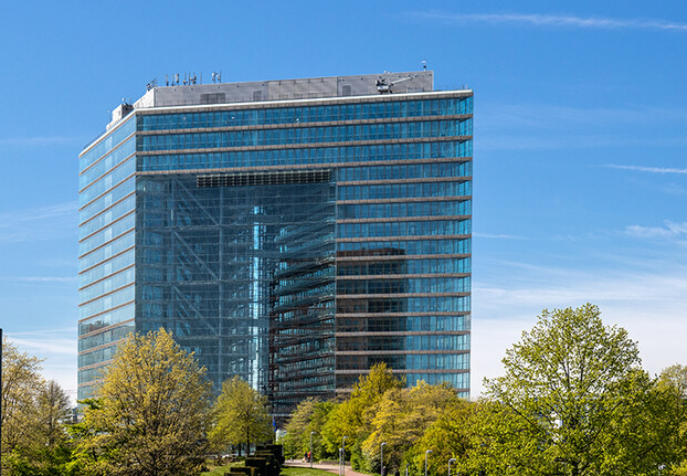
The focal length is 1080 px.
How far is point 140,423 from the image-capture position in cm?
6497

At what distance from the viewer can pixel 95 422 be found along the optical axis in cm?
6457

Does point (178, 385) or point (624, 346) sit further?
point (178, 385)

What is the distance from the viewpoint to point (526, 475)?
49.7m

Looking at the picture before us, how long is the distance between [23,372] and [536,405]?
1627 inches

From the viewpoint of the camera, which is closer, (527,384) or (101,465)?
(527,384)

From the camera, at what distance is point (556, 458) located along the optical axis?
49.9 meters

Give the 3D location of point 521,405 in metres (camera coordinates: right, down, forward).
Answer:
(8.55, 8.06, 51.79)

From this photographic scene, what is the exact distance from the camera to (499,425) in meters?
51.1

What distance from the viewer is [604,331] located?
51842 millimetres

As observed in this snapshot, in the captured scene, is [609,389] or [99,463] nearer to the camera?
[609,389]

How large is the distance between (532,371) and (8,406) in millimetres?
39586

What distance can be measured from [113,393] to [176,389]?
3.99 metres

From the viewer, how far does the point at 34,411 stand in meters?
77.6

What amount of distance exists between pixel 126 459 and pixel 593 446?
28238 mm

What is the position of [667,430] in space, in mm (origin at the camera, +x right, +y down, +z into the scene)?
(15254, 9060, 51018)

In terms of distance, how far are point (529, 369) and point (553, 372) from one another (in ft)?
3.77

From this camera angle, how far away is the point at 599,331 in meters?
51.8

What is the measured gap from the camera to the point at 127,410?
65409 millimetres

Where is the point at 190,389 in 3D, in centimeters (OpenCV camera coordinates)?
(-1014, 1003, 7086)

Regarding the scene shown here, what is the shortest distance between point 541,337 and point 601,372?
3.22 metres
